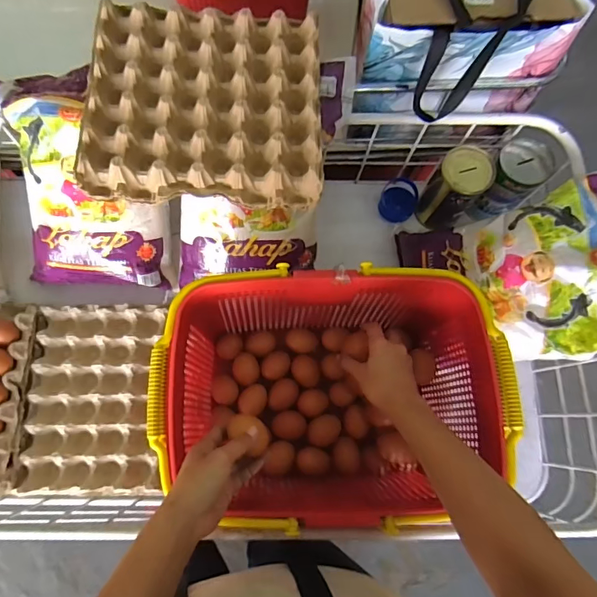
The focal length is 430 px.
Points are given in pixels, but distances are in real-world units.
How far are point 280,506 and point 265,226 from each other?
0.414 meters

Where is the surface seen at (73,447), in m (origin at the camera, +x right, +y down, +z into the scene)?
(-0.374, 0.247, 0.675)

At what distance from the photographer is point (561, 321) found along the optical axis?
2.087ft

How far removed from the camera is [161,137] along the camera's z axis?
0.556 m

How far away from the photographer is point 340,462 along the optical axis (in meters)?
0.654

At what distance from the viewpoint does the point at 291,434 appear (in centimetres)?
66.1

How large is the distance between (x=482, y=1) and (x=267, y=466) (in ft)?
2.457

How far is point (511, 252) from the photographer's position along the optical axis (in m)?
0.645

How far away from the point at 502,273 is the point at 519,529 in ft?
1.214

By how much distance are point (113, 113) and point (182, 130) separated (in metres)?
0.096

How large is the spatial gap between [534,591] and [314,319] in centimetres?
45.3

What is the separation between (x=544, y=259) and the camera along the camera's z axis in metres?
0.632

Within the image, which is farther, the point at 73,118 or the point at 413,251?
the point at 413,251

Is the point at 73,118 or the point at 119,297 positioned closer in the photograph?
the point at 73,118

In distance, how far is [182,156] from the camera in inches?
22.64

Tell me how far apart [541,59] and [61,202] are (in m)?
0.763

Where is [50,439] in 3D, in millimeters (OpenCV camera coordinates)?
(-416, 237, 679)

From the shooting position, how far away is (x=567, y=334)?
637mm

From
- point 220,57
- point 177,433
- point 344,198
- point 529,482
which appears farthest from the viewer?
point 344,198

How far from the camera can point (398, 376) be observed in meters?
0.532

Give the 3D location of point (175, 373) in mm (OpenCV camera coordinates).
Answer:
(-152, 93, 514)

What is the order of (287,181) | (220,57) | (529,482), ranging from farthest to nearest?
1. (529,482)
2. (220,57)
3. (287,181)

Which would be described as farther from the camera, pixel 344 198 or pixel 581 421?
pixel 344 198
